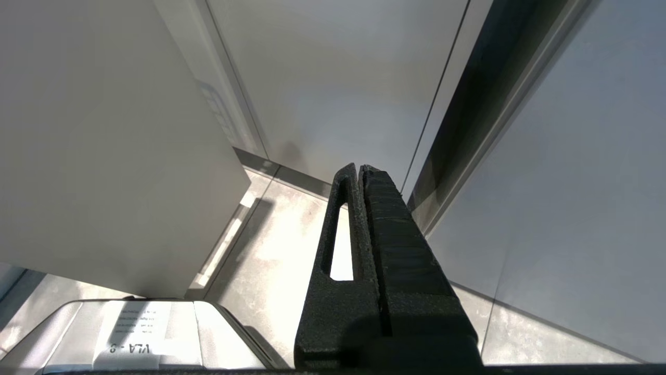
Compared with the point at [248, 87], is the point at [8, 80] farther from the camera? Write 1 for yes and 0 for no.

0

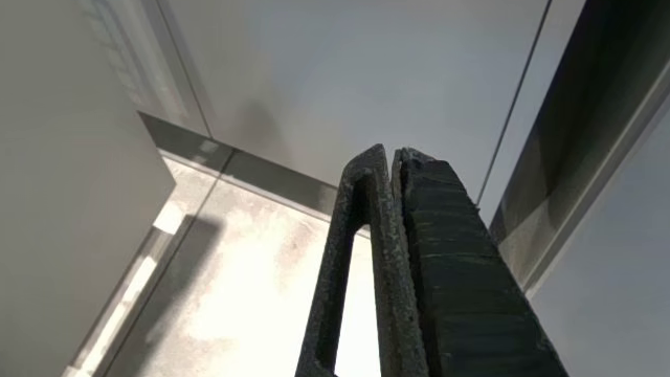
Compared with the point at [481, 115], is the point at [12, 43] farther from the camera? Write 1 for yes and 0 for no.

0

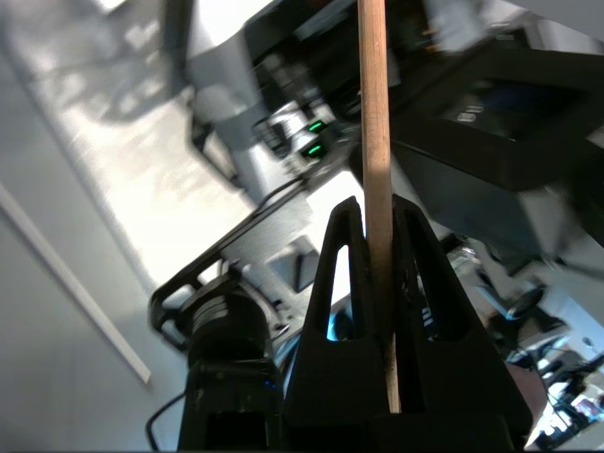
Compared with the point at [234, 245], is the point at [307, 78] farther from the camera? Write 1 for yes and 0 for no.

1

